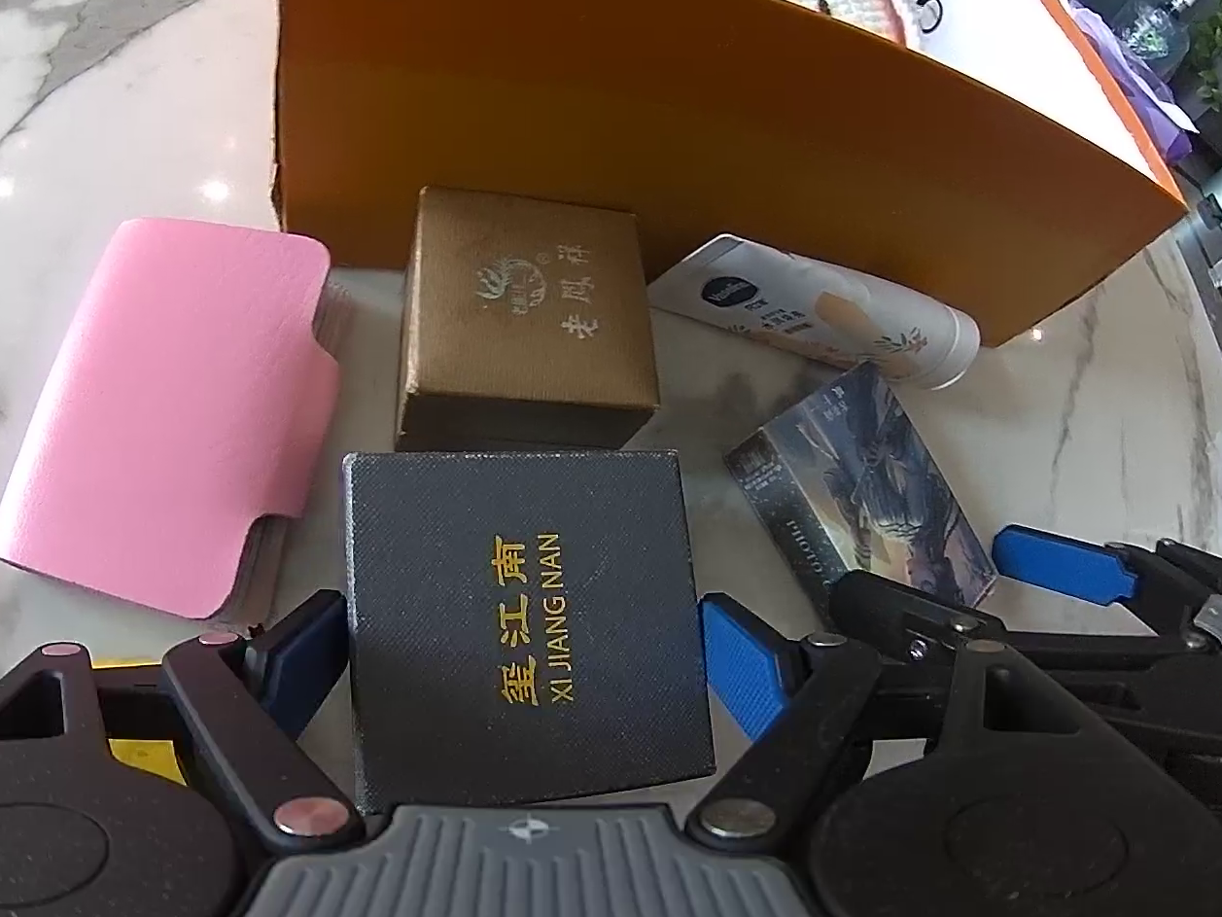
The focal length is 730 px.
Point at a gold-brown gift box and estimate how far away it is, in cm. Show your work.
Location: (531, 323)
Edge pixels: (403, 317), (652, 336)
Size in the image = √((652 − 403)² + (336 − 317)²) = 250 px
True size ≈ 5.8 cm
Depth = focal length × true size ÷ size in the image = 730 × 5.8 ÷ 250 = 16.9 cm
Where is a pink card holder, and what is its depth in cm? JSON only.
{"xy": [176, 415], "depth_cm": 15.7}
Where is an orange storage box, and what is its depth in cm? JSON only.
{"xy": [672, 153], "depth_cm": 16.1}
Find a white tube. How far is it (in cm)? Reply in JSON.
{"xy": [818, 313], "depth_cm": 19.8}
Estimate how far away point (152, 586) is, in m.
0.143
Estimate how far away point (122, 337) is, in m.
0.163
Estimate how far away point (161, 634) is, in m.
0.157
